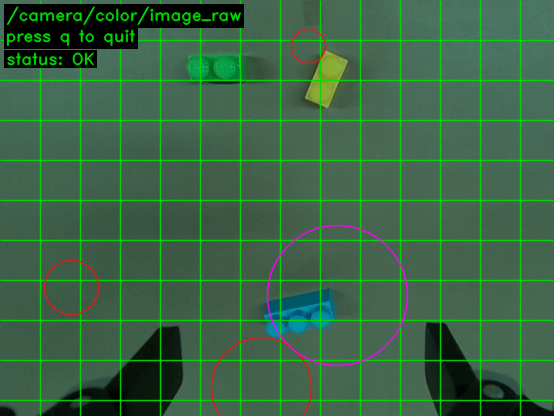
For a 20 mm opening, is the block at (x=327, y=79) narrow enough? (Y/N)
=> N
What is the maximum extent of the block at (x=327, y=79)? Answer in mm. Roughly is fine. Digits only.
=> 62
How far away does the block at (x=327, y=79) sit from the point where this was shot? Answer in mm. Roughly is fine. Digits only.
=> 493
